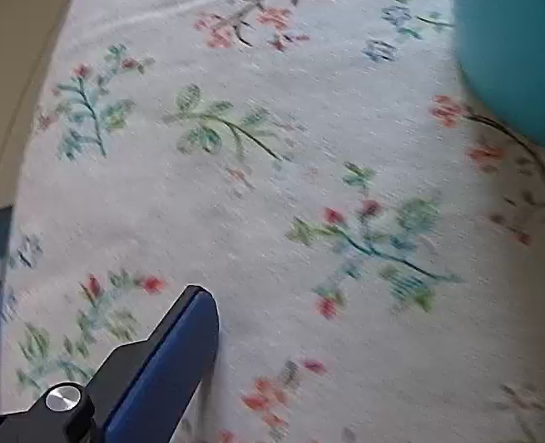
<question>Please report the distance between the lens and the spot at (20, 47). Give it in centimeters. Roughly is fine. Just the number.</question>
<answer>92</answer>
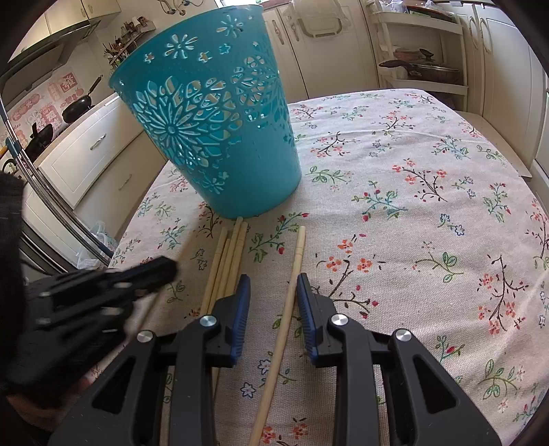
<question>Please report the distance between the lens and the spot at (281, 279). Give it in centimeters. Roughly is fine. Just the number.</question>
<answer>14</answer>
